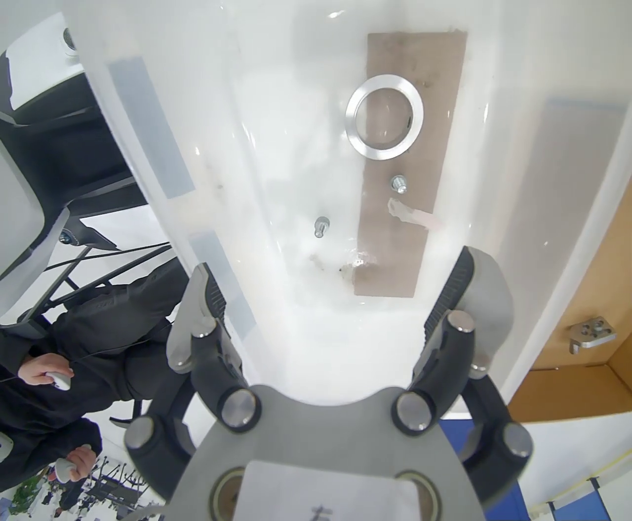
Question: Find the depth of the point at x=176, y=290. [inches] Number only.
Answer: 28.0

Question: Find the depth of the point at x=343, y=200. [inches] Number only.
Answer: 7.9

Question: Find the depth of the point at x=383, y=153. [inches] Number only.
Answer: 6.5

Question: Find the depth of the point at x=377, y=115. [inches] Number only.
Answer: 6.5

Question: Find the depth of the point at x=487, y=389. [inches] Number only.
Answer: 3.1

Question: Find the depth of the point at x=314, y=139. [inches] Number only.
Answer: 6.9

